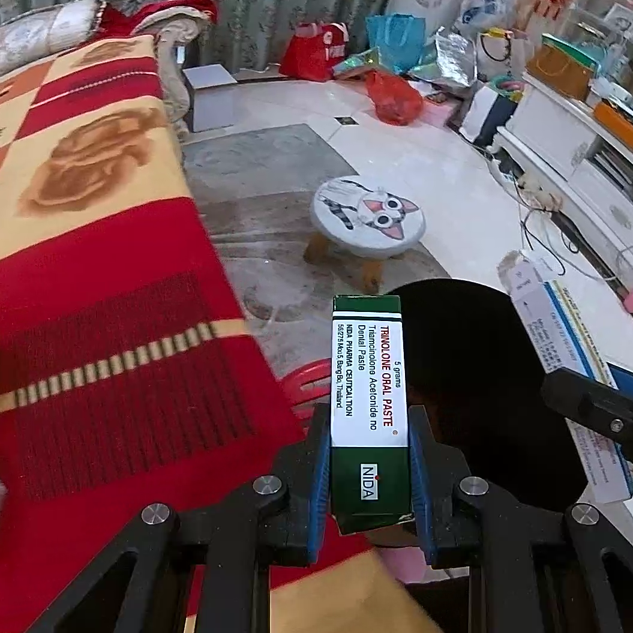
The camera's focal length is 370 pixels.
Q1. Judging by the image, how wide do you think the small green-and-white paste box located at (371, 410) is in mm?
A1. 24 millimetres

Q2. Distance of the small green-and-white paste box located at (371, 410) from the lens in mm?
A2. 109 millimetres

Q3. Between the red bag located at (394, 97) and the small stool located at (368, 218), which is nearer the lens?
A3. the small stool

Q4. Please give distance of the red bag located at (394, 97) from the small green-and-white paste box located at (371, 410). I need it in mm.
A4. 1738 millimetres

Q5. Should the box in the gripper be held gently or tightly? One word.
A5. Gently

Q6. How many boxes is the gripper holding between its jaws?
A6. Just one

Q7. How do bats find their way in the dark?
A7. Many bats make high-pitched sounds and listen for the echoes.

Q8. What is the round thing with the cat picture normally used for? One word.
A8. Sitting

